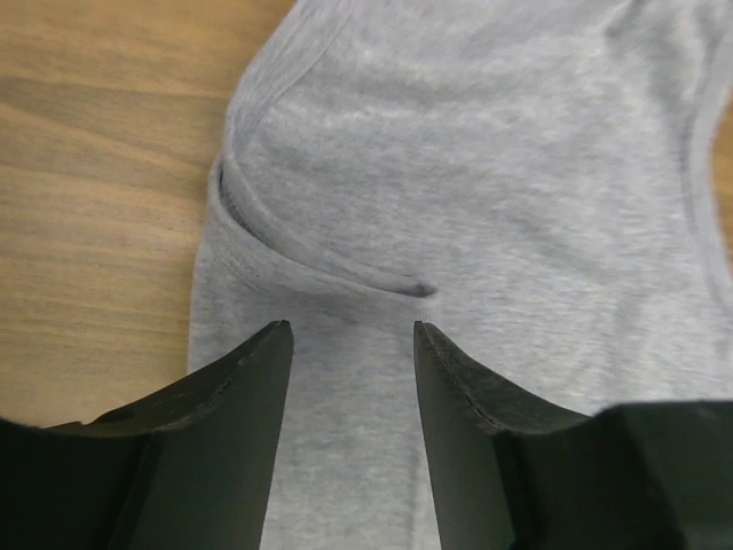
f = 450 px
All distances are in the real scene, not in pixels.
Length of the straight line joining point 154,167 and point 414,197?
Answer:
97 millimetres
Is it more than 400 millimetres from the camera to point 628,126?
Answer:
no
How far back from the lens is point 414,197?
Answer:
180 millimetres
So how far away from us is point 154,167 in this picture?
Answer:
156 millimetres
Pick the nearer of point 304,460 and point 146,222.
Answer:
point 146,222
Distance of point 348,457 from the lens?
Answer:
187 millimetres
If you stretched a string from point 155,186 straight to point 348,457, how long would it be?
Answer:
130 millimetres
